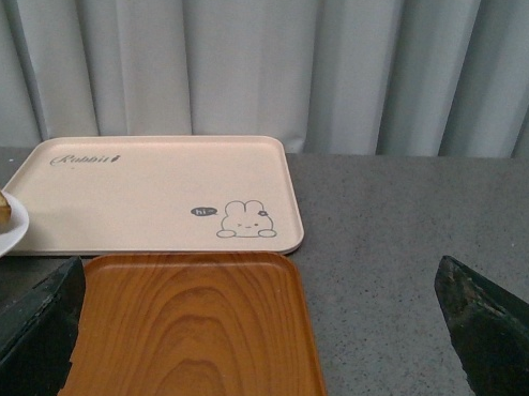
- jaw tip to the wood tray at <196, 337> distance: 29.5 cm
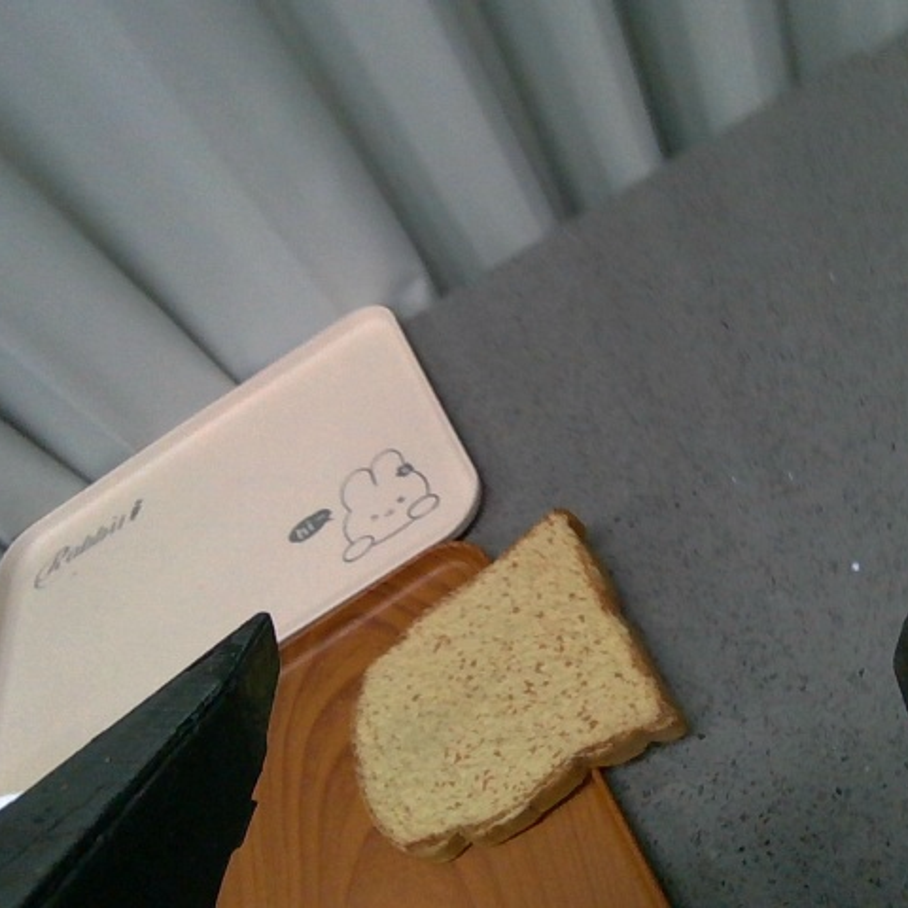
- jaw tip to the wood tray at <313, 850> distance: 30.5 cm
